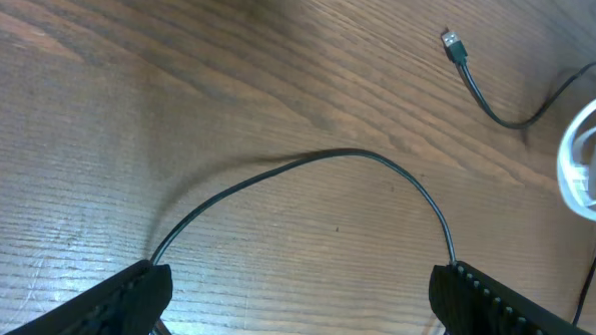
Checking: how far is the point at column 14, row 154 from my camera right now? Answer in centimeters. Approximately 19.0 centimeters.
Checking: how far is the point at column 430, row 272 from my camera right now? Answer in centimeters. Looks like 32.6 centimeters.
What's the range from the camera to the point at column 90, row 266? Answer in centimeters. Roughly 20.7 centimeters from the viewpoint.
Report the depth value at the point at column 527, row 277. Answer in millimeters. Depth: 391 millimeters.
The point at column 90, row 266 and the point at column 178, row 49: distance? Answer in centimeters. Estimated: 15.3 centimeters.
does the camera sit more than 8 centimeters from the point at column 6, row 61 yes
